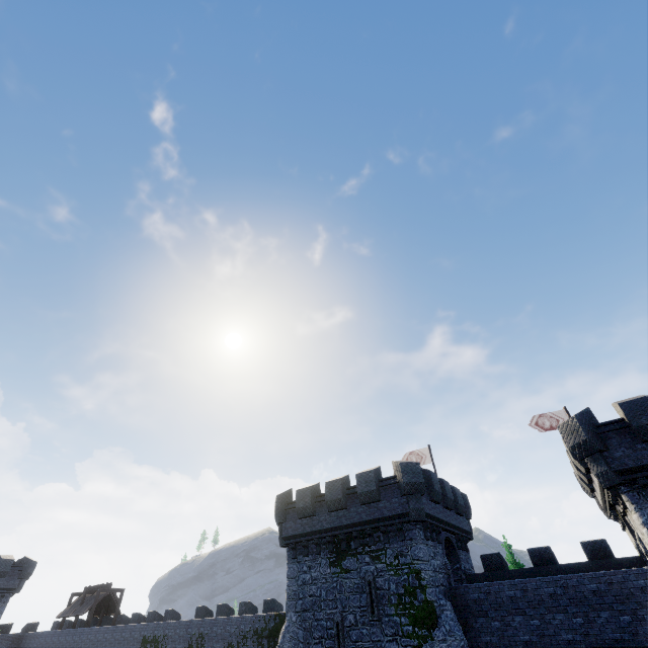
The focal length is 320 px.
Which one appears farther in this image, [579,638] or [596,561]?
[596,561]

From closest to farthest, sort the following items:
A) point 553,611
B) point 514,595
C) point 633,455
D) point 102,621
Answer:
point 633,455
point 553,611
point 514,595
point 102,621

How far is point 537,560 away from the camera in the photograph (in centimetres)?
2025

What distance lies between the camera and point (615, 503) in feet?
54.9

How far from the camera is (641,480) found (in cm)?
1438

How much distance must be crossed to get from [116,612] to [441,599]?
4092 centimetres

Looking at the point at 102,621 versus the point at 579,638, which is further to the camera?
the point at 102,621

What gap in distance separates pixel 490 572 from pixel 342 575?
959cm

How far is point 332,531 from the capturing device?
21.1 metres

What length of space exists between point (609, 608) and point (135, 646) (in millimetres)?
36586

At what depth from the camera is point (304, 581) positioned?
20812 millimetres

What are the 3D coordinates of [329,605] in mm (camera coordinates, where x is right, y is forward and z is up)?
(330, 19203, -16713)

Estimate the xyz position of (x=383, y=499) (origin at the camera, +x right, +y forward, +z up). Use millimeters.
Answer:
(3696, 20219, -10962)

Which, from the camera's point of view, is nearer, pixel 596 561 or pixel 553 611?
pixel 553 611

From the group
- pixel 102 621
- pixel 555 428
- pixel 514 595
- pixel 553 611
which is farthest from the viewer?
pixel 102 621

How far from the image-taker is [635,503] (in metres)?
14.4

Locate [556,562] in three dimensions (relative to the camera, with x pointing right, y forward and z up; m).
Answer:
(14.15, 19.73, -14.52)

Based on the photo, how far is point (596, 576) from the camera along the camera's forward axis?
51.5ft

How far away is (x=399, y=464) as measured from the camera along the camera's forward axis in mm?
20281

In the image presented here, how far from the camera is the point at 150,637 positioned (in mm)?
28469

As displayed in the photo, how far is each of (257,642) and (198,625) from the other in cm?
671

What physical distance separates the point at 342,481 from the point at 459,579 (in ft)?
32.3

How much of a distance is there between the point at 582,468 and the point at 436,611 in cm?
1079
